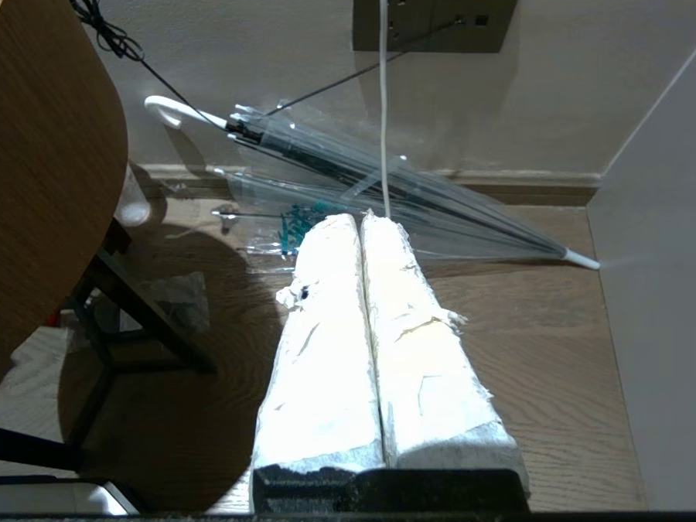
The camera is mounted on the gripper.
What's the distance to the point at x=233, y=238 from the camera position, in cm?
82.7 cm.
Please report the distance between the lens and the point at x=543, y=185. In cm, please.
83.3 cm.
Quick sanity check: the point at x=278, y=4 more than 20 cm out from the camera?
Yep.
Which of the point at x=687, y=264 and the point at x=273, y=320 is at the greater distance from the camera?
The point at x=273, y=320.
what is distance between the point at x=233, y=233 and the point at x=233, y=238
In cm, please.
1.0 cm.
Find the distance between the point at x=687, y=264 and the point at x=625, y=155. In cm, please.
21.2 cm.
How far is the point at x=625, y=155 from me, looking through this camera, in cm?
74.2 cm.
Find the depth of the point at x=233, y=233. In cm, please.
83.1 cm.
